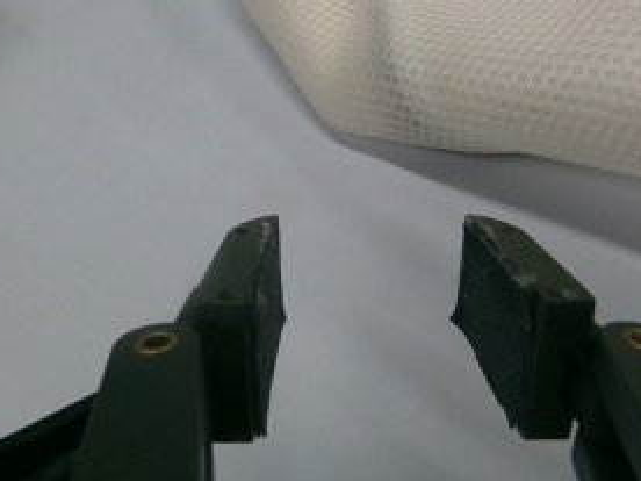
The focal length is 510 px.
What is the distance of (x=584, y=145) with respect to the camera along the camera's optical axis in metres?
0.151

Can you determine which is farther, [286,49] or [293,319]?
[286,49]

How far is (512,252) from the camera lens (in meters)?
0.085

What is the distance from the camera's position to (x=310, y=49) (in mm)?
200

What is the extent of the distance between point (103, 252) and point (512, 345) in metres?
0.161

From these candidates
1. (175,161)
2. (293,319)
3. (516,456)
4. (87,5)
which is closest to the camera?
(516,456)

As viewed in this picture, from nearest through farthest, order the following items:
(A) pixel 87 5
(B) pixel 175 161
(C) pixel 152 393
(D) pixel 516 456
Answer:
(C) pixel 152 393 < (D) pixel 516 456 < (B) pixel 175 161 < (A) pixel 87 5

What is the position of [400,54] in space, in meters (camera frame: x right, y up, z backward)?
(0.029, 0.067, -0.180)

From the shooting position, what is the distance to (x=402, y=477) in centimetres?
13.2

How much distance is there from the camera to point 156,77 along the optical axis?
23.6 cm

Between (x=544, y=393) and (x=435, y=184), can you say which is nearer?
(x=544, y=393)

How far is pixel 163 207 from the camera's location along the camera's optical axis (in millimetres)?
197

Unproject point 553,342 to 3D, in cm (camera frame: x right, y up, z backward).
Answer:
(3.4, -1.5, -7.2)

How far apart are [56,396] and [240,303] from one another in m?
0.129

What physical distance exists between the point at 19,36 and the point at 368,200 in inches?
9.18

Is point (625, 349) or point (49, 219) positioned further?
point (49, 219)

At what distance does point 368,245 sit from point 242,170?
0.061m

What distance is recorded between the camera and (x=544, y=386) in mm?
74

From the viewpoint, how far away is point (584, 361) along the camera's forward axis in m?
0.071

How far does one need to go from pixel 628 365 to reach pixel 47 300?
18.8cm

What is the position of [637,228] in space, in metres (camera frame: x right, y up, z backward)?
(0.095, 0.003, -0.147)

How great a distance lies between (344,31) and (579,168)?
0.101m

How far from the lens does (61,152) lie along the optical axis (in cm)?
22.7
